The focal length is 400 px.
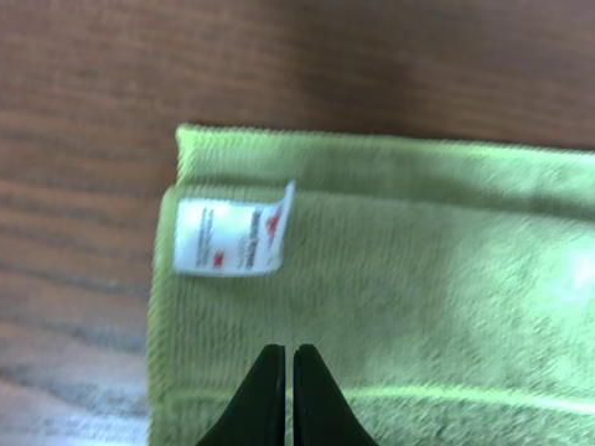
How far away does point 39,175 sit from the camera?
0.128 meters

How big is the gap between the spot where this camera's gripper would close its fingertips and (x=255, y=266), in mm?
40

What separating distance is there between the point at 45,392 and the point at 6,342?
19mm

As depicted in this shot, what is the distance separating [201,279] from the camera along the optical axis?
12.8cm

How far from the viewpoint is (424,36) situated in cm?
15.5

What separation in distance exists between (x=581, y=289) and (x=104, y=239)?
0.167 metres

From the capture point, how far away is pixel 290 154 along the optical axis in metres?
0.140

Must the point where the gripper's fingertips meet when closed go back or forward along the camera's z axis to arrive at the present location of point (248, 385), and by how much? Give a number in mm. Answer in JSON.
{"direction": "back", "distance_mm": 24}

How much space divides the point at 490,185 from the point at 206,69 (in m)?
0.111

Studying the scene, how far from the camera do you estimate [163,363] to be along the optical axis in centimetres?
12.5

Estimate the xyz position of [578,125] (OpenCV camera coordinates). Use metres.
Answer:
(0.111, -0.039, 0.161)

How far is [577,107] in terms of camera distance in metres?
0.162

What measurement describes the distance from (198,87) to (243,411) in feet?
0.367

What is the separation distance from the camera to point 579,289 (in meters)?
0.146

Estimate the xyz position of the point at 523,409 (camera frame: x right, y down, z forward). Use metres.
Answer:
(0.078, 0.064, 0.139)

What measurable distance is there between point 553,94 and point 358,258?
105 mm

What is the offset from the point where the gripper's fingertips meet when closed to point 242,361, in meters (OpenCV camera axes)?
(-0.014, 0.010, 0.033)

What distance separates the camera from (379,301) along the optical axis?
137 millimetres

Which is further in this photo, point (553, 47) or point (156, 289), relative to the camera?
point (553, 47)

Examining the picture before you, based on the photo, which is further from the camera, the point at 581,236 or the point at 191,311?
the point at 581,236

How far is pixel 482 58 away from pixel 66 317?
176 millimetres

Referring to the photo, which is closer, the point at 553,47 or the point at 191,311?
the point at 191,311

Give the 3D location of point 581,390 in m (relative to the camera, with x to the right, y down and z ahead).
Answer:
(0.100, 0.059, 0.142)

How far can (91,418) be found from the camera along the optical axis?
4.82 inches

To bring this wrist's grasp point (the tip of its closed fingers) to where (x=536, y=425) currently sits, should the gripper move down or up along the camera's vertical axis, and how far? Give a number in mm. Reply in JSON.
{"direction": "down", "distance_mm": 36}
